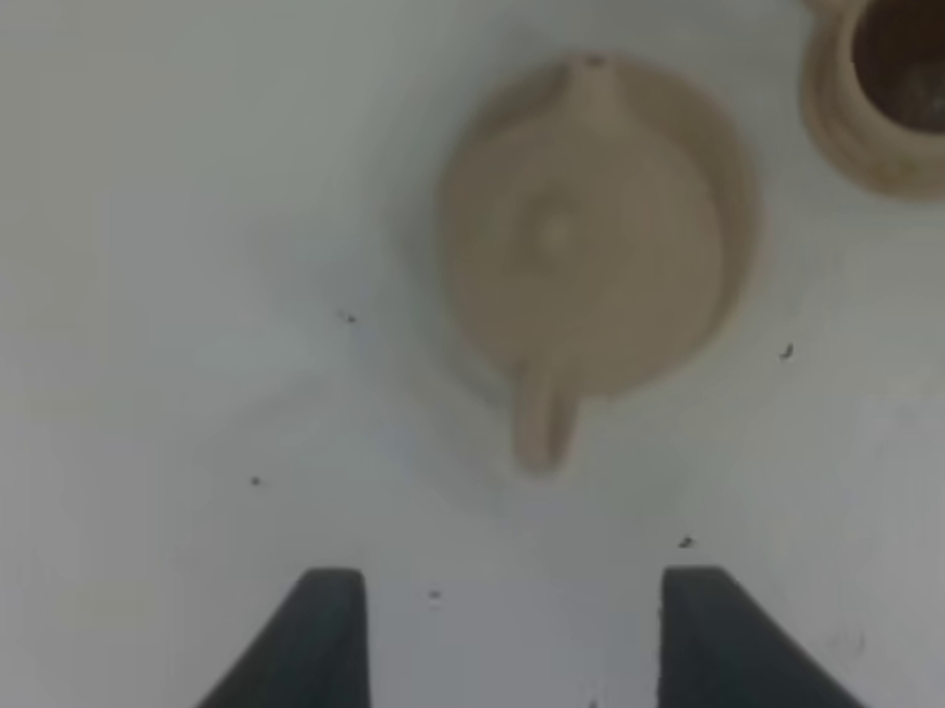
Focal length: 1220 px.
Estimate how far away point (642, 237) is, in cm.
36.5
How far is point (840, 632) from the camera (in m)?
0.412
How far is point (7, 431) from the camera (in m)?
0.500
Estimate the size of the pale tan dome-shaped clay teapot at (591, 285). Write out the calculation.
True size ≈ 10.0 cm
Opposite edges: (485, 124), (652, 377)
Apparent size = √((652 − 485)² + (377 − 124)²) = 303 px
